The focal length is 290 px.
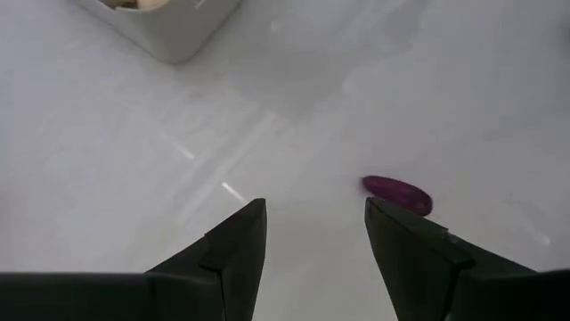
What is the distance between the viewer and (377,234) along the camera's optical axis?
95 millimetres

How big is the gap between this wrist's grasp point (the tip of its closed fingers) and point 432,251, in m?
0.050

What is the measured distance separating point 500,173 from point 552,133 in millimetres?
71

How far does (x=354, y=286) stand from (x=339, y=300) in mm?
17

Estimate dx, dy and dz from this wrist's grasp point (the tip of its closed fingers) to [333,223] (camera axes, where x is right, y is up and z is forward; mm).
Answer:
(30, -32, 138)

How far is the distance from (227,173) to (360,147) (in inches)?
4.73

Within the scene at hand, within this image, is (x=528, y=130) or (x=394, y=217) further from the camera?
(x=528, y=130)

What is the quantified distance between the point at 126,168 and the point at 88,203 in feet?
0.135

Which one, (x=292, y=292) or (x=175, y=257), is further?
(x=292, y=292)

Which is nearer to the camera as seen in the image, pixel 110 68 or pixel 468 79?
pixel 110 68

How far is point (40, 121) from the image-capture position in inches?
9.57

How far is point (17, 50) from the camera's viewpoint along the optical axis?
0.251 m

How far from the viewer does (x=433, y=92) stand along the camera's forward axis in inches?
10.85

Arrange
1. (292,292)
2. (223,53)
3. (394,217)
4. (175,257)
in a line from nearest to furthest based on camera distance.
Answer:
(175,257)
(394,217)
(292,292)
(223,53)

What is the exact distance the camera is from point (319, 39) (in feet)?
0.905

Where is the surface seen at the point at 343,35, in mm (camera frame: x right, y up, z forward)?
(54, 125, 279)

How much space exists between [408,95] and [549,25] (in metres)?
0.180

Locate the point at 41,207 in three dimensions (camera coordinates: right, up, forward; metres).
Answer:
(-0.200, -0.035, 0.232)

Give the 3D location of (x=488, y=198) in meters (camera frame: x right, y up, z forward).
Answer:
(0.184, -0.031, 0.262)

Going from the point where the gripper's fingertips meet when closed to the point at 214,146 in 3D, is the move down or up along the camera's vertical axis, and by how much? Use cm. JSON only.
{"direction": "up", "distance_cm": 3.4}

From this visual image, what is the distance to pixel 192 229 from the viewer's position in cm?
23.9

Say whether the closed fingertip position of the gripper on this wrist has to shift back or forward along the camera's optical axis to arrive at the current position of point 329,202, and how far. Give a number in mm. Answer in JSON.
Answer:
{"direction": "forward", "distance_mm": 141}

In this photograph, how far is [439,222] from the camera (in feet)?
0.837

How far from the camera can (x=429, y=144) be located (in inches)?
10.49

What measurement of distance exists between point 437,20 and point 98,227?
369 mm

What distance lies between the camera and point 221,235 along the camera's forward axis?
73 millimetres

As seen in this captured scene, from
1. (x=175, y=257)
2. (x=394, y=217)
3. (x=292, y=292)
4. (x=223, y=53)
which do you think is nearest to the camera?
(x=175, y=257)
